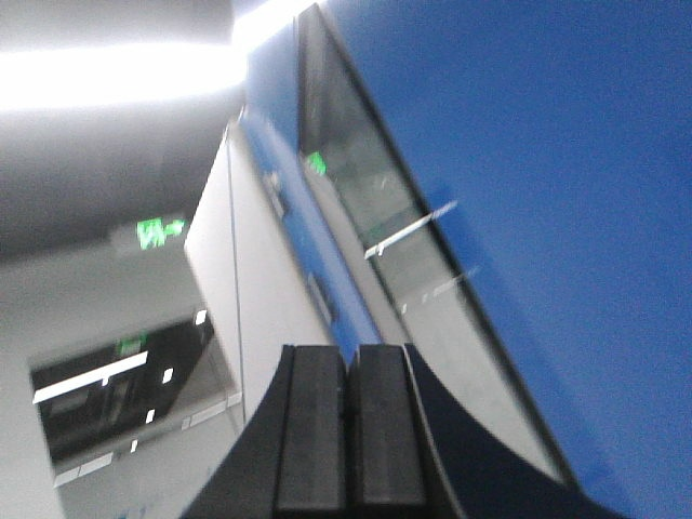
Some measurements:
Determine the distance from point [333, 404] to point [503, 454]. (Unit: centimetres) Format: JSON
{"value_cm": 3}

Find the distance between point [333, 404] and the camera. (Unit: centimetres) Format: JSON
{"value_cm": 9}

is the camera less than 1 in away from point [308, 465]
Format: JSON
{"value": false}

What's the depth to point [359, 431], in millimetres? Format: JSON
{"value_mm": 89}

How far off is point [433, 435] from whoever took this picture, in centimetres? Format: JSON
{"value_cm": 8}

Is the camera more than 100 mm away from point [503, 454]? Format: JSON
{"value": false}

